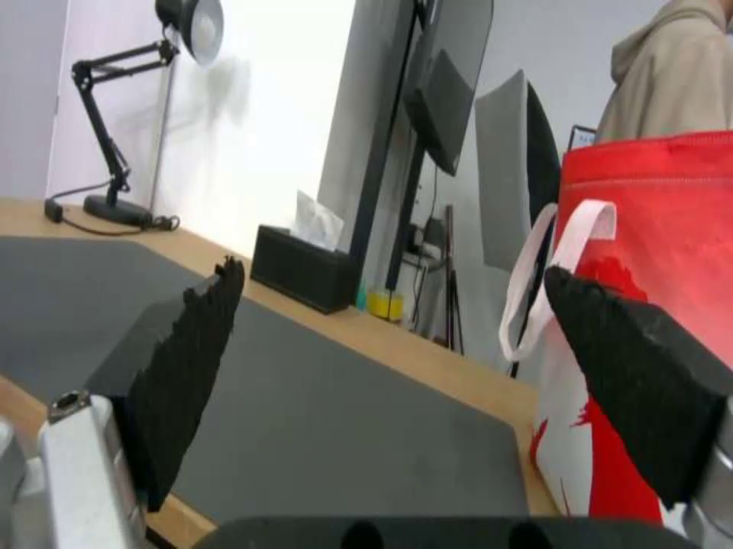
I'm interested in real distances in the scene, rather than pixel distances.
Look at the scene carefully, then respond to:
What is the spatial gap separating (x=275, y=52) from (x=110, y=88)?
0.571 metres

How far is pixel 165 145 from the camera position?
1115 mm

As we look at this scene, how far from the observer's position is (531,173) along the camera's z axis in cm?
170.0

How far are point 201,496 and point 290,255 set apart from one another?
53.5 centimetres

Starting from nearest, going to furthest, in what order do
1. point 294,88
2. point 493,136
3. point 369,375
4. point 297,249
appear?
point 369,375, point 297,249, point 294,88, point 493,136

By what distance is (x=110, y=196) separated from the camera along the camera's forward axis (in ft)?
3.041

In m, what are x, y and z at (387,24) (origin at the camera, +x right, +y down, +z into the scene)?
(0.056, -0.539, 1.059)

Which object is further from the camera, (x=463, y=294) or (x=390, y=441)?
(x=463, y=294)

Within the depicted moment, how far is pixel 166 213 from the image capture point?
1123 millimetres

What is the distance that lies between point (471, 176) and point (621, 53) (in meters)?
1.824

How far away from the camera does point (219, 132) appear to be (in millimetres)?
1046

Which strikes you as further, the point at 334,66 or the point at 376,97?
the point at 376,97

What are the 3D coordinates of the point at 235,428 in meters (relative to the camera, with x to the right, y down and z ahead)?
(-0.130, 0.115, 0.362)

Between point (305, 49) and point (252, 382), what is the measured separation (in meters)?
0.734

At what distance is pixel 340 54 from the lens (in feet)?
3.008

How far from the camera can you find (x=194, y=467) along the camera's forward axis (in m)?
0.305

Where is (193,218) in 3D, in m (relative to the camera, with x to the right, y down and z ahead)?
(-0.515, -0.122, 1.088)

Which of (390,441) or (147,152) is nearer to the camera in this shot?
(390,441)

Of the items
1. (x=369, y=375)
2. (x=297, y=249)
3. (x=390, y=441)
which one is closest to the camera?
(x=390, y=441)

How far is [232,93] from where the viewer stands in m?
1.027

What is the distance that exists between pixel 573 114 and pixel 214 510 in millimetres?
2963

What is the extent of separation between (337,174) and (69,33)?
95.5 cm

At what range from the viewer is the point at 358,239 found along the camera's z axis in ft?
3.581
